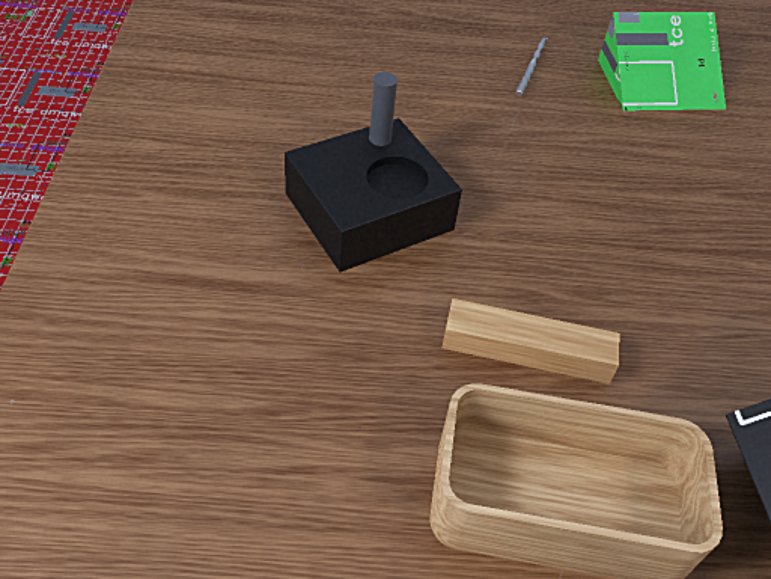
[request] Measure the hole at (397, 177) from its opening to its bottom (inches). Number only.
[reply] 0.2
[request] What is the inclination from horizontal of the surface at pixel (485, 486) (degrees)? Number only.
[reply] 0
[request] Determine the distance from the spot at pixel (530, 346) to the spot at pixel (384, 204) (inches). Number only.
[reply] 4.1
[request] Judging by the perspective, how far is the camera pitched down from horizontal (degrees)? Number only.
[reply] 50
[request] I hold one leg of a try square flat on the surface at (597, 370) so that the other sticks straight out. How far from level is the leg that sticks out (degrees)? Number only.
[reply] 1
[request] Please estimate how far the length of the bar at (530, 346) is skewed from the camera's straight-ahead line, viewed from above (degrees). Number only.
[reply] 83
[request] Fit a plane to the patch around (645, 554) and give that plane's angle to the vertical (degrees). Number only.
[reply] 0
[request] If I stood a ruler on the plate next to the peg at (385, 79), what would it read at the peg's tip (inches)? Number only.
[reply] 1.5
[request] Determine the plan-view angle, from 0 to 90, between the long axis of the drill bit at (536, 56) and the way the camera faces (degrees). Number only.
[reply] 16
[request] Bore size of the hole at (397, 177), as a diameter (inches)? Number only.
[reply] 1.3
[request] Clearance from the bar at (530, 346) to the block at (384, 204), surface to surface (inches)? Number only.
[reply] 2.0
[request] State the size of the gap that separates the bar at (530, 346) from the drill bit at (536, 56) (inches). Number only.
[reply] 7.8
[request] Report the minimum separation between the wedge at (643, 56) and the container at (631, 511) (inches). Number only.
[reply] 10.3
